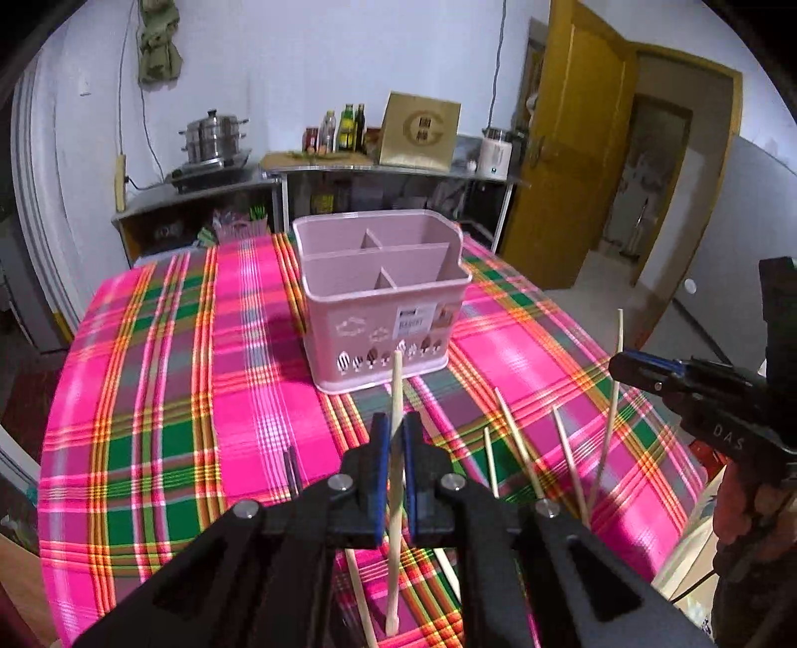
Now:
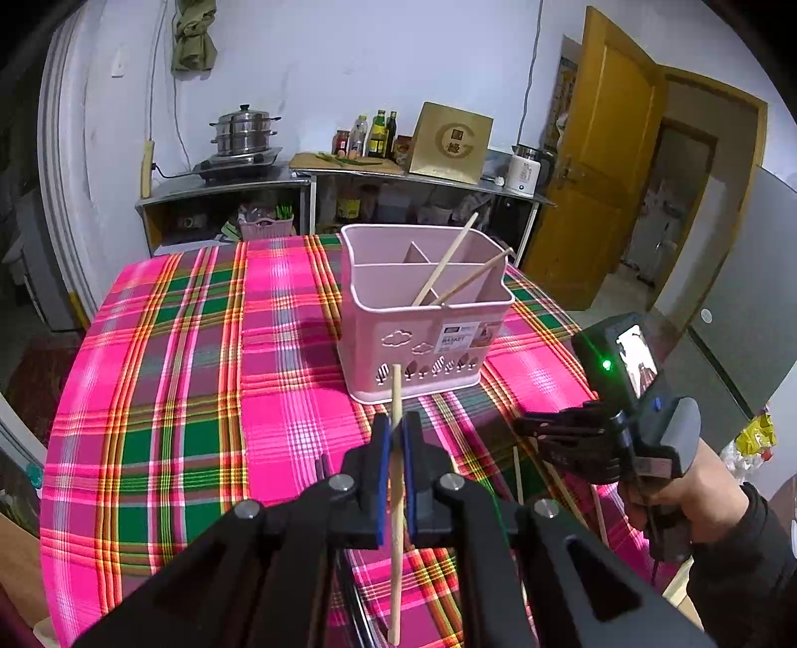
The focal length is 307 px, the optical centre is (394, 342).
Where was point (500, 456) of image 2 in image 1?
[471, 439]
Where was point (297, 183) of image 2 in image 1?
[268, 183]
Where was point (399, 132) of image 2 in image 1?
[368, 125]
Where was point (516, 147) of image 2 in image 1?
[486, 131]
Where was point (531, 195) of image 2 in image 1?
[504, 177]
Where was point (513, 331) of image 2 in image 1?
[482, 312]
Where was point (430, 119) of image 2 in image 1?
[397, 109]
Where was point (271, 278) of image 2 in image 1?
[239, 279]
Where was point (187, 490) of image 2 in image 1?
[166, 489]
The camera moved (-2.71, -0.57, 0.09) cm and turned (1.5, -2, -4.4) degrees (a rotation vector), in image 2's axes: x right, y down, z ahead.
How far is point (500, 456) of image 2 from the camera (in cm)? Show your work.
Same point in image 1: (471, 439)
Lens distortion: too large to triangulate
Estimated depth ≈ 26.2 cm
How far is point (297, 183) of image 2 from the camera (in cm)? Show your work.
Same point in image 1: (268, 183)
Lens distortion: too large to triangulate
Estimated depth ≈ 96.2 cm
